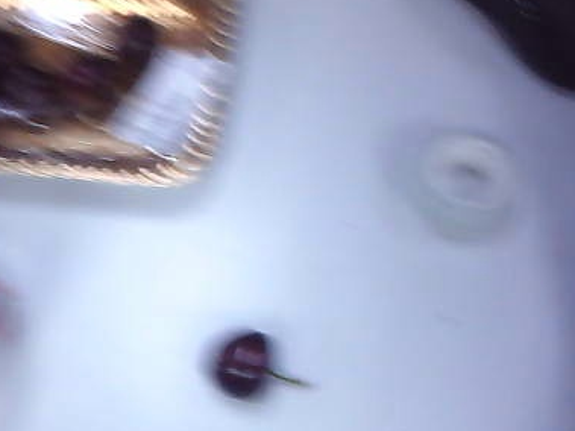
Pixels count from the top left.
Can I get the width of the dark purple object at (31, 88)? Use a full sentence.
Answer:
The width across the dark purple object at (31, 88) works out to 2.2 centimeters.
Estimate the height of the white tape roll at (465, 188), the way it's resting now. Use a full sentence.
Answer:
The white tape roll at (465, 188) rises 1.5 centimeters from the table.
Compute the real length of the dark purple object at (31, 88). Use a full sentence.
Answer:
Measured end to end, the dark purple object at (31, 88) is approximately 3.4 centimeters.
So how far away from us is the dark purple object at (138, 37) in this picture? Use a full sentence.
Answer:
The camera is separated from the dark purple object at (138, 37) by 33.4 centimeters.
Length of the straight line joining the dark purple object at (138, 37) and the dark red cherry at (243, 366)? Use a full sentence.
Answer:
The segment joining the dark purple object at (138, 37) and the dark red cherry at (243, 366) has a length of 16.7 centimeters.
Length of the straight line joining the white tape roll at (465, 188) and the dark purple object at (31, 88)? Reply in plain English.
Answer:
Straight-line distance, the white tape roll at (465, 188) to the dark purple object at (31, 88): 20.9 centimeters.
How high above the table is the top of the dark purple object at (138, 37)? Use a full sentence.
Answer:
The top of the dark purple object at (138, 37) is 3.1 centimeters above the table.
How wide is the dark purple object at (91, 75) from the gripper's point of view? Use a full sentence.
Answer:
Edge to edge, the dark purple object at (91, 75) spans 2.1 centimeters.
